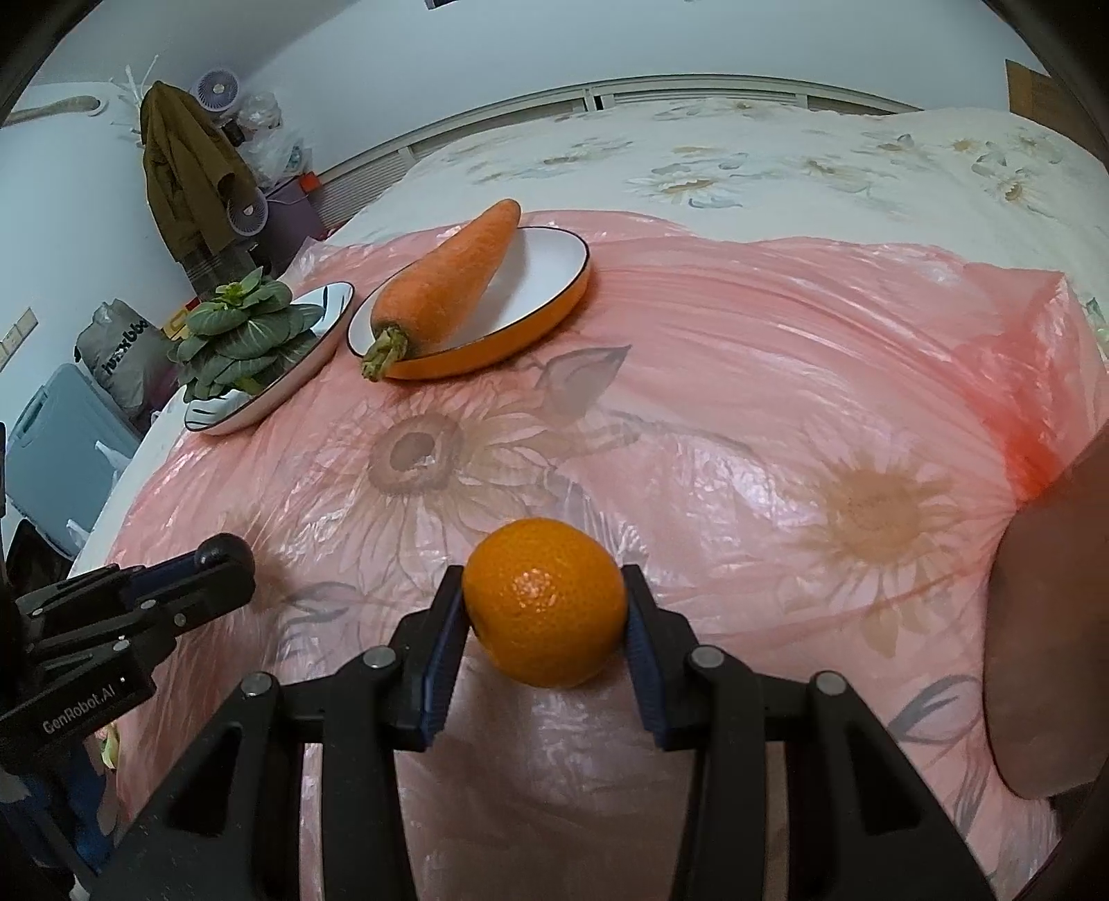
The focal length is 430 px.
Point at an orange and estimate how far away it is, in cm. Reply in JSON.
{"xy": [540, 586], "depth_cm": 8.9}
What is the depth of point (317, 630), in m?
0.146
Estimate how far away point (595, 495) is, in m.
0.155
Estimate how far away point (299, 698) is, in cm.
6.7
